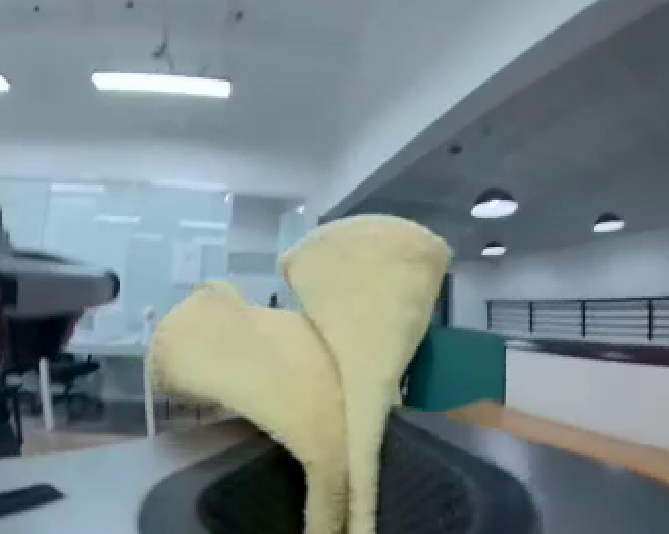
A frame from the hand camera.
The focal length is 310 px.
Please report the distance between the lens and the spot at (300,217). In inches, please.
147.0 inches
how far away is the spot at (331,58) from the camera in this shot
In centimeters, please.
290.7 centimeters
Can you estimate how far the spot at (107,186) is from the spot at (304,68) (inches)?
101.3 inches
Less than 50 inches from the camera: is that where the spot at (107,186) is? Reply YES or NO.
NO
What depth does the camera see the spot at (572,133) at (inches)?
138.4 inches
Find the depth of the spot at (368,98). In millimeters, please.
2549 millimeters
